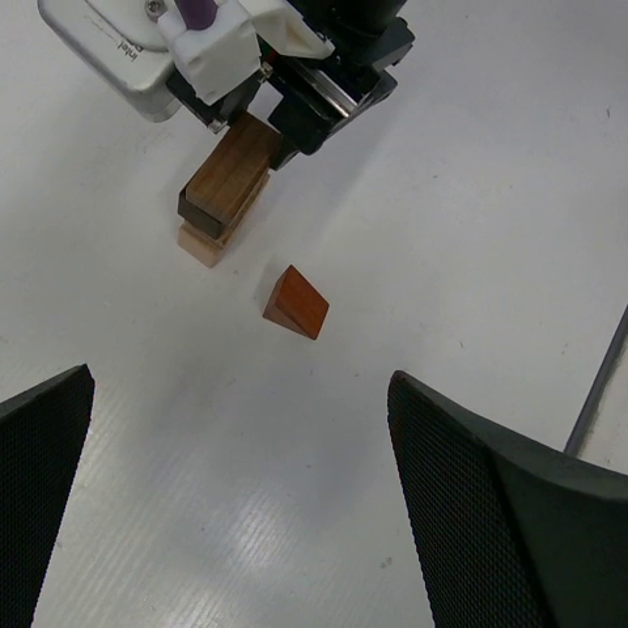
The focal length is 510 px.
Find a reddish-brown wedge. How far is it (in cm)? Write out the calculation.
Pixel: (295, 301)
Opposite edges: (288, 329), (308, 282)
Apparent span = √((308 - 288)² + (329 - 282)²) = 51 px
Actual span ≈ 3.4 cm
Distance from the camera = focal length · actual span / apparent span = 510 · 3.4 / 51 = 34.0 cm
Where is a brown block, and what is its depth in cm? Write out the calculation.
Pixel: (226, 183)
Opposite edges: (207, 158), (254, 193)
Apparent span = √((254 - 207)² + (193 - 158)²) = 59 px
Actual span ≈ 3.2 cm
Distance from the camera = focal length · actual span / apparent span = 510 · 3.2 / 59 = 27.7 cm
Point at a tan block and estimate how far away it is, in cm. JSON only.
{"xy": [200, 244], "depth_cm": 33.0}
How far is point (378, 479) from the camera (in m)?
0.353
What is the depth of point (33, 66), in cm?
36.4
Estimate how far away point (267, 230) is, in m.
0.373
